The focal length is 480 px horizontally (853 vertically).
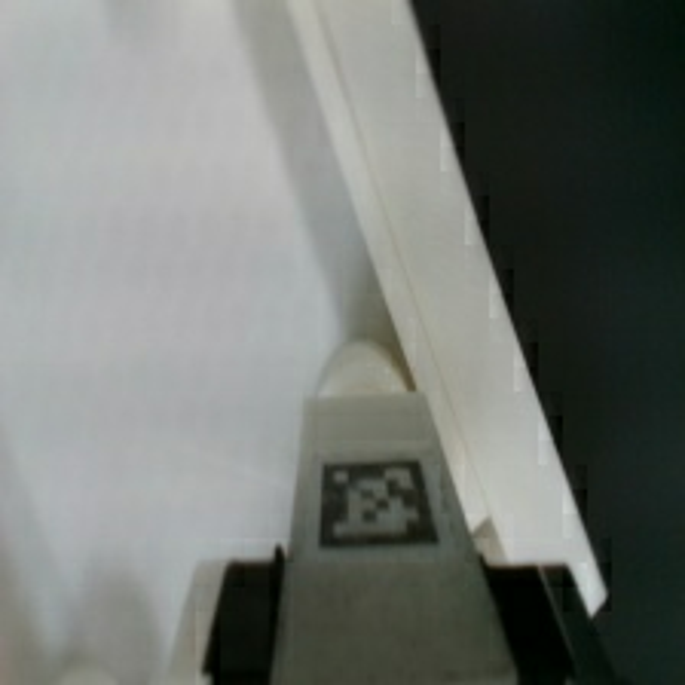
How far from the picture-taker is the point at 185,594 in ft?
0.532

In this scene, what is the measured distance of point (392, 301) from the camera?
130 millimetres

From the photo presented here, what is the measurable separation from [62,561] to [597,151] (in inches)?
7.49

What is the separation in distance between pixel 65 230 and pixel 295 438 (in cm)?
8.3

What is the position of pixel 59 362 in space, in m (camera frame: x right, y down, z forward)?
(-0.094, 0.005, 0.159)

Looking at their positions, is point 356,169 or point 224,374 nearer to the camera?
point 356,169

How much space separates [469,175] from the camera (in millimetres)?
154

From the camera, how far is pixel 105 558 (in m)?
0.162

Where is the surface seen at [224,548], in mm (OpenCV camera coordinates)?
(-41, 40, 161)

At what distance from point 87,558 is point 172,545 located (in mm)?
29

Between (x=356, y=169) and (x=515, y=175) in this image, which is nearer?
(x=356, y=169)

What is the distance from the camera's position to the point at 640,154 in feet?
0.501

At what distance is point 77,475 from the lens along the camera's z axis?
16.1 cm

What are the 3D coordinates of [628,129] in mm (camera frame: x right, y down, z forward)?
(88, -37, 152)

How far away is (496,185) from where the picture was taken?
6.07 inches

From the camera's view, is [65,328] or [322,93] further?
[65,328]

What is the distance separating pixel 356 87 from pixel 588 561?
96 mm

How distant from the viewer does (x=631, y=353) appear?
0.156 metres

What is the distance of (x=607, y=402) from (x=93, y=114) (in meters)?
0.172

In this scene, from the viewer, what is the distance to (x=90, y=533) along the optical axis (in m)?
0.162

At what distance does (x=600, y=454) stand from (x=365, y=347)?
0.261 feet
